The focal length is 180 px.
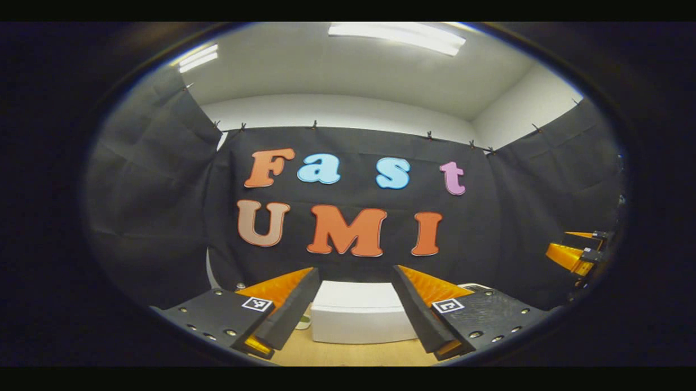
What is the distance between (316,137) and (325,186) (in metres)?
0.382

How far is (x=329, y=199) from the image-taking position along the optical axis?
3.009 feet

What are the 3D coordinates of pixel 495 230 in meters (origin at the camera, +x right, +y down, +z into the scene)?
(0.757, 0.201, 0.679)

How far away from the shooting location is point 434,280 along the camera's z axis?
0.333 feet

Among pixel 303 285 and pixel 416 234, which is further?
pixel 416 234

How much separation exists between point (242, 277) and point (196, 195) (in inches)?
23.49

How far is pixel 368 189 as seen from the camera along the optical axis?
0.924 meters

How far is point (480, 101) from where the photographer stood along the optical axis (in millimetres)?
1539

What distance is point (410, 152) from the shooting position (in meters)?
0.972

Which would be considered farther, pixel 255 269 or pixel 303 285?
pixel 255 269

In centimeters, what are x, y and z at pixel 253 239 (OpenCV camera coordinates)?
(-49.8, 26.2, 82.9)

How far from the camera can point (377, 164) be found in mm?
978

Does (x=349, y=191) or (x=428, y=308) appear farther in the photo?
(x=349, y=191)

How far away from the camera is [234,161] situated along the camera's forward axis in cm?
97.1

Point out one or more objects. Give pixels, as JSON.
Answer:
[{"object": "microwave", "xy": [358, 316]}, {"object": "food plate", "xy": [303, 321]}]

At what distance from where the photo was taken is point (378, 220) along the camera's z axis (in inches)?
33.66

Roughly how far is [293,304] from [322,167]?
944 mm

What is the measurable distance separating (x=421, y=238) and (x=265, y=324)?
2.710ft
